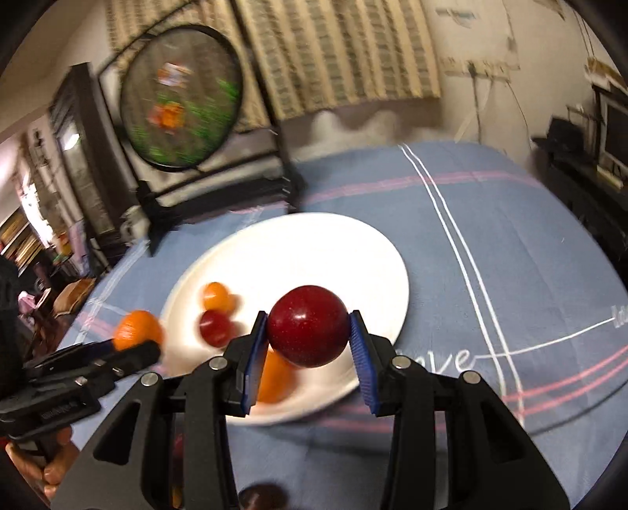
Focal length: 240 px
<question>I'm wondering how far the plate @ (314,243) is from the black stand @ (181,98). In cm, please.</question>
<answer>35.2</answer>
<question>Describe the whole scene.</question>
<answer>A black gripper with blue fingertips holds a shiny dark red, round item over a table with a blue cloth. Behind it is a white plate with orange and red round items, and a second gripper is at the left with an orange item. A round decorative panel in a black stand sits at the back of the table, in front of a striped curtain.</answer>
<question>What's farther from the viewpoint: the dark red plum @ (308,321) or the black stand @ (181,98)?</question>
<answer>black stand</answer>
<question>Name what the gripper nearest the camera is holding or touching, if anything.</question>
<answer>A shiny dark red ball-shaped fruit</answer>
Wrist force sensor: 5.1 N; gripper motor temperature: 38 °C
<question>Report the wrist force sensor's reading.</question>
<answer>5.1 N</answer>
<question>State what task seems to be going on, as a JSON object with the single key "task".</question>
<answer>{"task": "moving round fruit-like items onto or off a white plate"}</answer>
<question>Distance of the plate @ (314,243) from camera < 50 centimetres?</question>
<answer>yes</answer>
